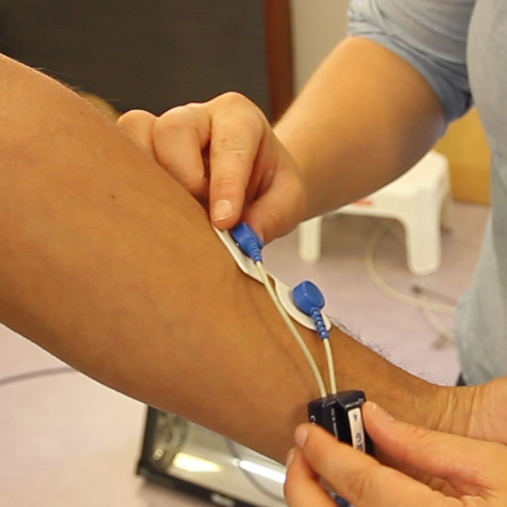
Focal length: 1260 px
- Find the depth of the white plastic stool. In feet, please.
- 7.2 ft
